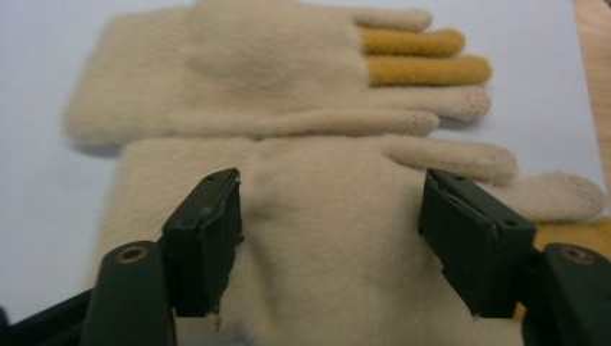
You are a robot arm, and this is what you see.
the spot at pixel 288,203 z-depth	9.5 centimeters.
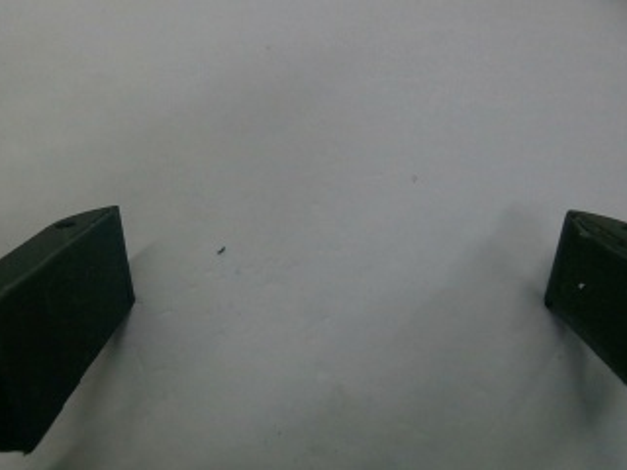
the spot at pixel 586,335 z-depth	7.6 centimeters.
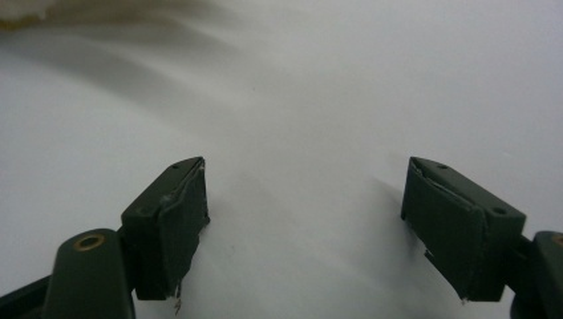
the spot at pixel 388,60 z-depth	14.4 centimeters.
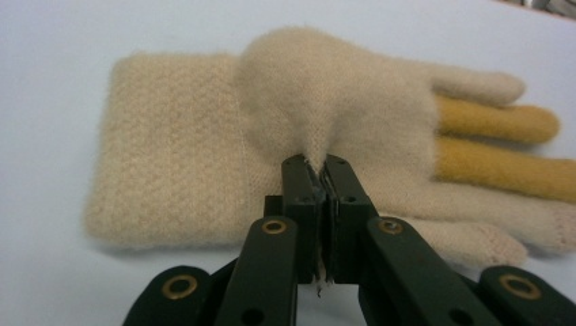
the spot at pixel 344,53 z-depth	10.4 centimeters.
